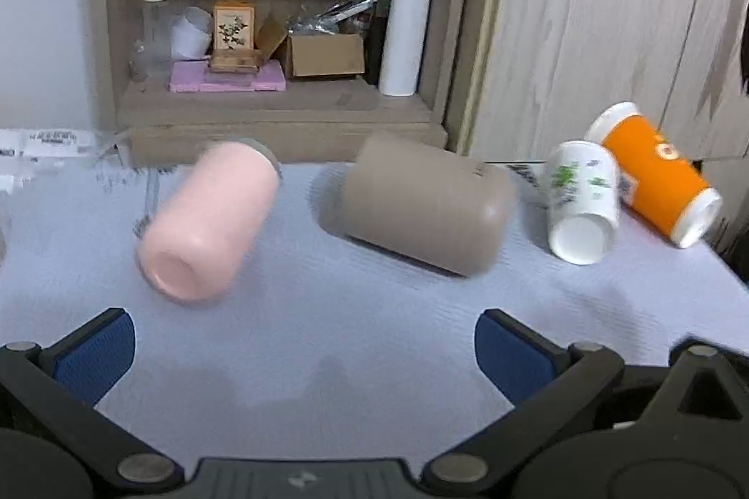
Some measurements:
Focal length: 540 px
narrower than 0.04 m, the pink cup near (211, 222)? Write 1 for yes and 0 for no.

0

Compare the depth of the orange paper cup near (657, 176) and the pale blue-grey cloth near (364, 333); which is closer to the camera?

the pale blue-grey cloth

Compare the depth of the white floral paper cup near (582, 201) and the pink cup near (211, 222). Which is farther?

the white floral paper cup

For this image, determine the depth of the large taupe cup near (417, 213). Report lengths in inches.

around 12.8 in

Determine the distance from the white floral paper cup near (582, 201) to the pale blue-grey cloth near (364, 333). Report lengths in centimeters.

around 18.8 cm

